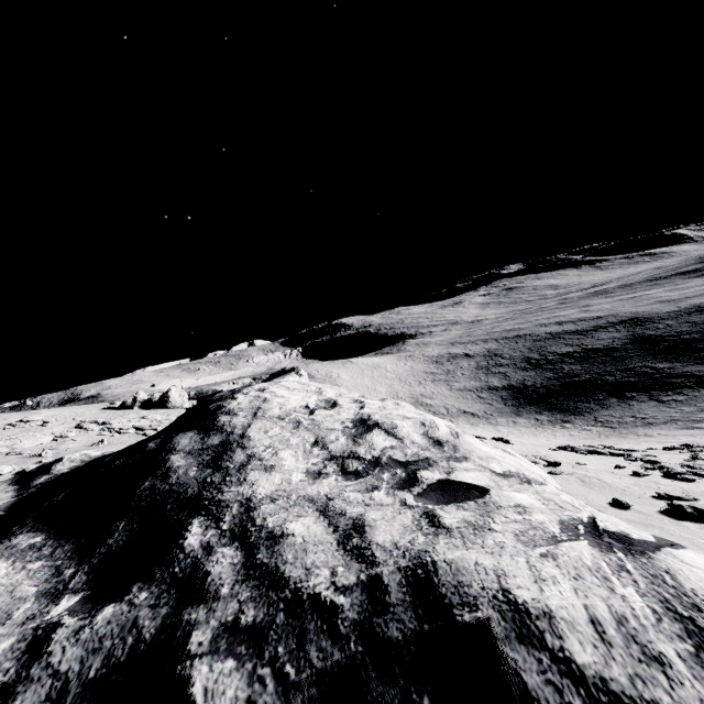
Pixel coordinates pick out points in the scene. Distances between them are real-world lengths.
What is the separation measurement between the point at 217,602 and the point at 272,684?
39.9 inches

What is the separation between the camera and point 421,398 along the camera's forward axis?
76875mm

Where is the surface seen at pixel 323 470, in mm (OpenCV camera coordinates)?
(-458, 1929, 5742)

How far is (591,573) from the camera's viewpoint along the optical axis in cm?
329

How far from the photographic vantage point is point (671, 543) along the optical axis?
4.01 m

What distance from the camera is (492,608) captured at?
296 cm

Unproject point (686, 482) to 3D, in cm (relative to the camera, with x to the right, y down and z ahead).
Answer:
(1337, 520, 1405)

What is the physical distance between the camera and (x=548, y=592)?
3043 millimetres

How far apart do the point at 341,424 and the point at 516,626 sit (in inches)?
183

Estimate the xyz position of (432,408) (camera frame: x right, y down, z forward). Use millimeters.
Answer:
(16466, 11537, 71688)

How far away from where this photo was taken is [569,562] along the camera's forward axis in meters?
3.41

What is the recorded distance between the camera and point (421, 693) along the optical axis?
2615mm

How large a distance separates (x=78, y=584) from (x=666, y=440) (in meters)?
48.5

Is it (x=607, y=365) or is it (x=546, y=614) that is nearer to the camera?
(x=546, y=614)

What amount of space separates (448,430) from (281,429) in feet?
11.2

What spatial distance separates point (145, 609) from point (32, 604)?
1.48 metres

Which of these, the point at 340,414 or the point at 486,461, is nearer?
the point at 486,461

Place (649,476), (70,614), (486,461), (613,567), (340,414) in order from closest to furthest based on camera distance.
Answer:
1. (613,567)
2. (70,614)
3. (486,461)
4. (340,414)
5. (649,476)

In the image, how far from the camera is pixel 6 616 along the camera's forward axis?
12.5 ft

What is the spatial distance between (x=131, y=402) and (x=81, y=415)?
5.04 metres

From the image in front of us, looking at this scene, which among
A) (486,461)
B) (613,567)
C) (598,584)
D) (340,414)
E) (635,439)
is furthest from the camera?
(635,439)

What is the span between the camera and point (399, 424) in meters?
7.12

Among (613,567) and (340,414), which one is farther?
(340,414)
